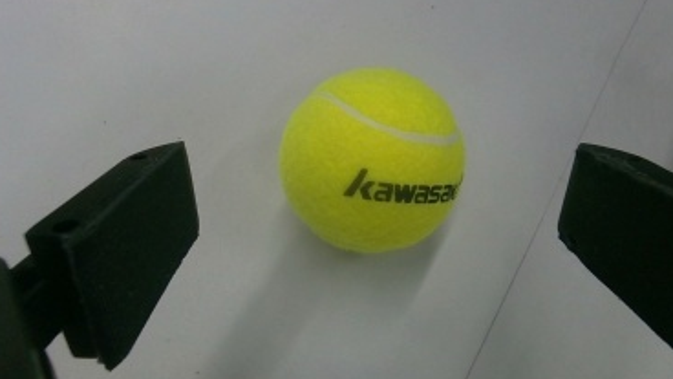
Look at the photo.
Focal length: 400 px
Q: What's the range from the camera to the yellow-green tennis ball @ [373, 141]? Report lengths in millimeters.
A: 116mm
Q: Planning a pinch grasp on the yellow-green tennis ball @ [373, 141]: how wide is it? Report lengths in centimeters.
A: 6cm
